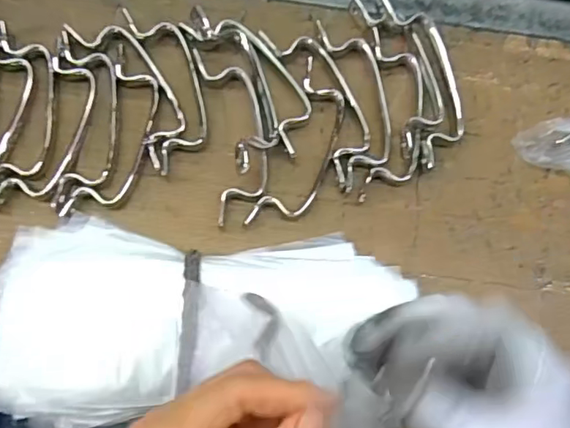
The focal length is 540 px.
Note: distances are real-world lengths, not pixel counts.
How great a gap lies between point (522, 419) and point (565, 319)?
6.67 inches

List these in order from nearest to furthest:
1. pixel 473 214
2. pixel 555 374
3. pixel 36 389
pixel 555 374 → pixel 36 389 → pixel 473 214

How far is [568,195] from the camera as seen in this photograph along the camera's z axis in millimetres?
384

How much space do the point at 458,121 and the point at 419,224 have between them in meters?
0.080

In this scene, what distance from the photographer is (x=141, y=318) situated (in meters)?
0.338

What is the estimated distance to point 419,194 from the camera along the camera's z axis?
38.3 centimetres

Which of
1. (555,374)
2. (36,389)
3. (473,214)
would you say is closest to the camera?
(555,374)

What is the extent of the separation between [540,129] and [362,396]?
25.4 cm

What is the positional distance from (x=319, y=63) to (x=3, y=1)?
0.242m

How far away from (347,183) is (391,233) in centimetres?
4.7

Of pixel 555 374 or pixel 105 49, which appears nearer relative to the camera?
pixel 555 374

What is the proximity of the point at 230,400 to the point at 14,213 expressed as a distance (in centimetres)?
24.0

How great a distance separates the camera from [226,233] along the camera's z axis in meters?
0.375

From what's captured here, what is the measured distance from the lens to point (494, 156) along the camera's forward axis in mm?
390

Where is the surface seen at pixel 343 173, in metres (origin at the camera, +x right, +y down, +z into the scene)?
(0.040, -0.028, 0.372)

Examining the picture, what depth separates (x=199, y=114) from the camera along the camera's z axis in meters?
0.391

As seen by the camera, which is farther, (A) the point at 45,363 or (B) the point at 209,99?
(B) the point at 209,99

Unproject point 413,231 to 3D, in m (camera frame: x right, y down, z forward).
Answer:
(0.089, 0.012, 0.377)

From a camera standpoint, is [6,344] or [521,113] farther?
[521,113]

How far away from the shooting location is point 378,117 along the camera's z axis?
39.0 cm

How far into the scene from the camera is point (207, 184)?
387mm

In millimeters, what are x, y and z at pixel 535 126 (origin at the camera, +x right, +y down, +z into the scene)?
(181, -63, 391)

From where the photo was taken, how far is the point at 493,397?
22.1cm
